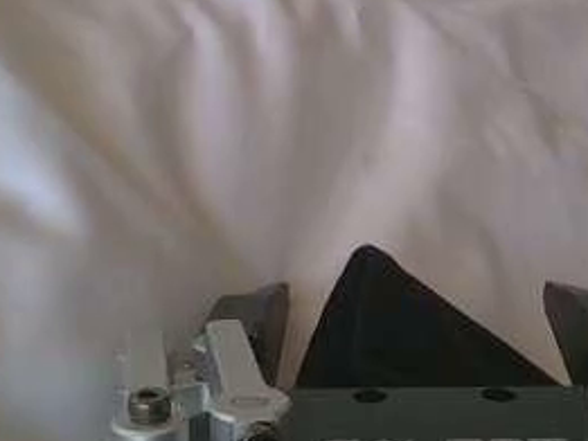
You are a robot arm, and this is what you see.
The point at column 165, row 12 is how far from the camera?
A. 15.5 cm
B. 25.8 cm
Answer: B
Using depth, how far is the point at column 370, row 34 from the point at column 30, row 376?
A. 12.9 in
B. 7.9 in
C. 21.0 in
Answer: B
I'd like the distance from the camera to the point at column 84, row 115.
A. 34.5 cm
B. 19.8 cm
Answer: B
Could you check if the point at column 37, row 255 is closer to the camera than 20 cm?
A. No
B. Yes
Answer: B
